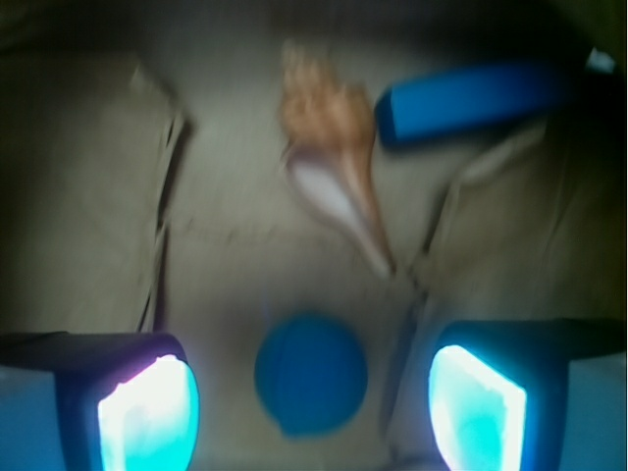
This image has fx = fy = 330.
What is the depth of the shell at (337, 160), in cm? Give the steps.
Actual size: about 2.8 cm
Opposite edges: (287, 167), (371, 156)
Apparent size = sqrt((371 - 287)^2 + (167 - 156)^2) = 85 px
Depth = focal length * actual size / apparent size = 330 * 2.8 / 85 = 10.9 cm
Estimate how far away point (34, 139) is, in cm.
11.7
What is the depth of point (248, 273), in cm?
12.7
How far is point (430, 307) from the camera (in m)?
0.129
